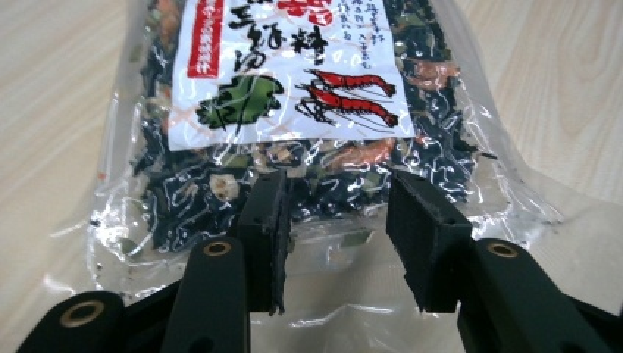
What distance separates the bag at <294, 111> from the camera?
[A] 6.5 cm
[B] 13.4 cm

[B]

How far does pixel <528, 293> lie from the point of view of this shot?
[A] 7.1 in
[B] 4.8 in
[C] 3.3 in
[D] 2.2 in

[D]

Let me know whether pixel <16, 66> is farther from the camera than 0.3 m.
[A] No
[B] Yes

[A]

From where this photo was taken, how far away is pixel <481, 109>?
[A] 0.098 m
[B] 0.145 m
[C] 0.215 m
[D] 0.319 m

[B]

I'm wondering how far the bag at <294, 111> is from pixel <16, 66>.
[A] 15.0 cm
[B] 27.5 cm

[A]

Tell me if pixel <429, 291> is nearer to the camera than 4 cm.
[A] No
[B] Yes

[A]

